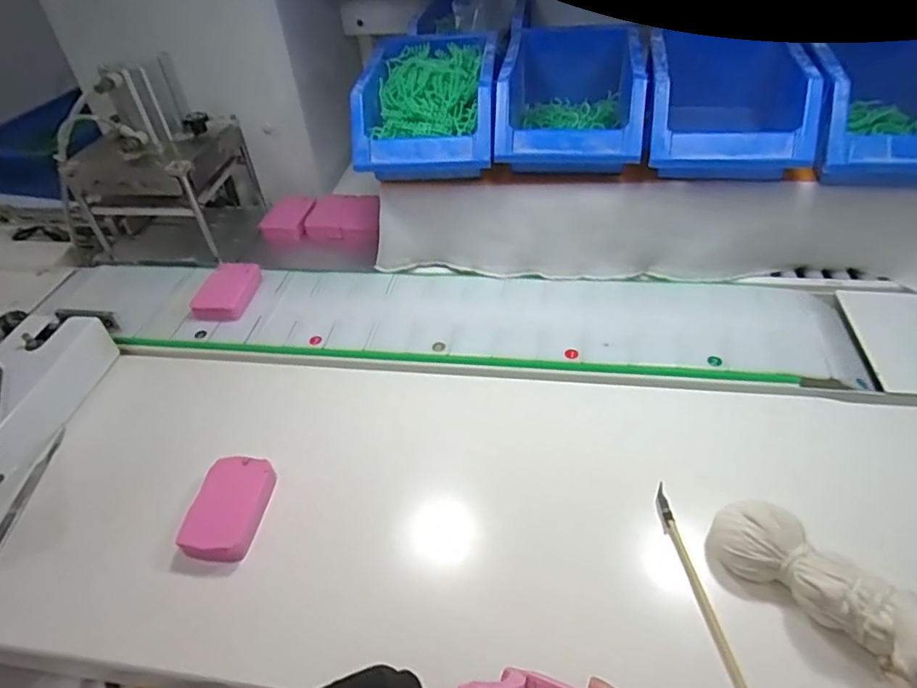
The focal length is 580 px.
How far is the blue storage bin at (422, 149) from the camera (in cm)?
56.1
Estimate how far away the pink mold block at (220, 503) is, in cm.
40.4
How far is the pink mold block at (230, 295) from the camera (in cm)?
58.2
